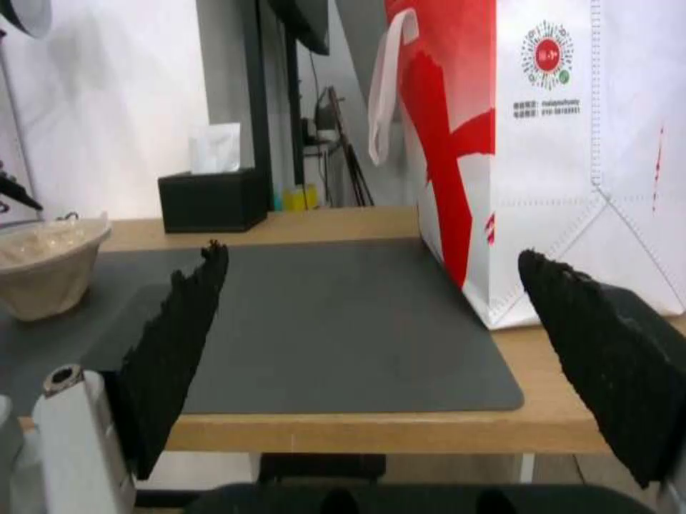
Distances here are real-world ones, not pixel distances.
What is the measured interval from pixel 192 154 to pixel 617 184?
0.802m

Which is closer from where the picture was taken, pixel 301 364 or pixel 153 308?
pixel 153 308

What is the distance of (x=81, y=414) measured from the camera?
0.210 ft

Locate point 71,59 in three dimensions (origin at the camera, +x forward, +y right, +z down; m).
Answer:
(0.899, -0.712, -0.389)

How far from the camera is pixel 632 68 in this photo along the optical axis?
307 millimetres

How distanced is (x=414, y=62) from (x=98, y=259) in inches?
24.31

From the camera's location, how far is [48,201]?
98.3 centimetres

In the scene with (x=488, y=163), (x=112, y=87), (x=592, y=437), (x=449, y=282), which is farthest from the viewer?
(x=112, y=87)

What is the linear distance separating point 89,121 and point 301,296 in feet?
2.752

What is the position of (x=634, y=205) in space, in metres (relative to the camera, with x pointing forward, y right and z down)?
(0.325, 0.274, -0.038)

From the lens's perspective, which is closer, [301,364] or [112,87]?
[301,364]

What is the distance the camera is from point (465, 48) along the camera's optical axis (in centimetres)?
33.0

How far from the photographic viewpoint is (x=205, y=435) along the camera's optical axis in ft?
0.940

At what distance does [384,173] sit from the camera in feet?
11.170

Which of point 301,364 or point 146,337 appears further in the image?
point 301,364

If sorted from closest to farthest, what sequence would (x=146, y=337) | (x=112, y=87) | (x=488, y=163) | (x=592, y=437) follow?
(x=146, y=337) < (x=592, y=437) < (x=488, y=163) < (x=112, y=87)

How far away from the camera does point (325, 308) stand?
433 mm

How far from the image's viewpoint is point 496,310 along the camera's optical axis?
1.151ft

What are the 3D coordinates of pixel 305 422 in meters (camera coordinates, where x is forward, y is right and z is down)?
(0.277, -0.031, 0.098)

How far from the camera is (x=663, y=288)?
1.129 feet

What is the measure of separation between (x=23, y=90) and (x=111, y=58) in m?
0.268

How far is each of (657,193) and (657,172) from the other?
1.5cm
